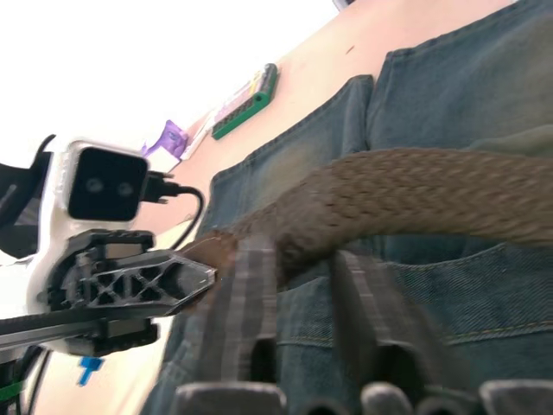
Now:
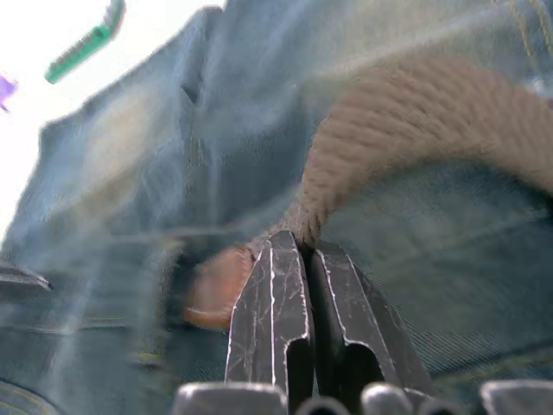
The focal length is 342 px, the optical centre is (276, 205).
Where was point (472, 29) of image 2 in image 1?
out of view
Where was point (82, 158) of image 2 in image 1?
[250, 204]
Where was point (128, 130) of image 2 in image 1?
[291, 183]
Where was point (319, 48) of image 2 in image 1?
[487, 118]
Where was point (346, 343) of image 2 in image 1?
on the gripper
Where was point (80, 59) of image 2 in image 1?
[242, 119]
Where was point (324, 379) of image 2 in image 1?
on the gripper
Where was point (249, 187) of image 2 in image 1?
[421, 245]
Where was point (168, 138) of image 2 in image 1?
hidden
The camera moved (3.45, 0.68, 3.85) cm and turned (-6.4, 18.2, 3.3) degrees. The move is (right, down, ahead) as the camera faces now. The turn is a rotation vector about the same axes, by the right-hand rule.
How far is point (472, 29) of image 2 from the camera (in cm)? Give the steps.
In image 1: out of view, so can't triangulate
Estimated depth ≈ 15.8 cm
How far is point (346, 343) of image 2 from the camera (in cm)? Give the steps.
In image 1: it moves with the camera, so can't triangulate
Estimated depth ≈ 5.9 cm
